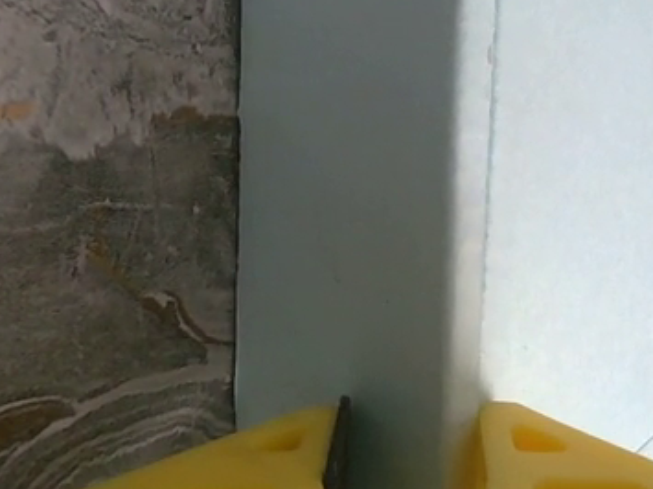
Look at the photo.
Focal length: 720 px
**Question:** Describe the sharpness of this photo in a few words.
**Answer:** slightly soft and blurry

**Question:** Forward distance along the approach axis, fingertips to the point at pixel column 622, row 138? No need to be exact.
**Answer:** 38 mm

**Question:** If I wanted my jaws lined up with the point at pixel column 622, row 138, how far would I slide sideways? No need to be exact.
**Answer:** 35 mm right

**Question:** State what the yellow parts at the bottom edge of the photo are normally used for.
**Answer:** gripping objects

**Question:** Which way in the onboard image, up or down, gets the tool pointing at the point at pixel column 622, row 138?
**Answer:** Up

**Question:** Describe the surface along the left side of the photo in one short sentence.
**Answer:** It is a mottled grey and brown surface with a stone-like pattern of pale, curving bands.

